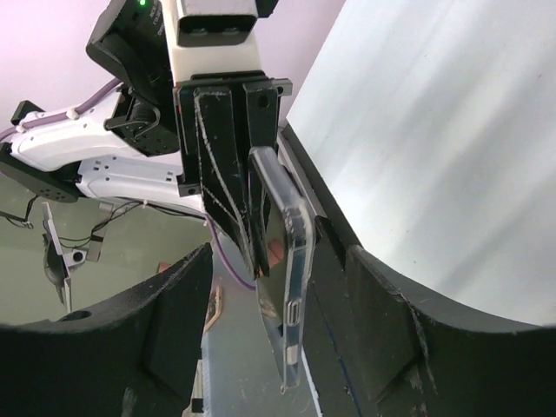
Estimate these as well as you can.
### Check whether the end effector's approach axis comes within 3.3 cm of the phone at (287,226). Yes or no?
yes

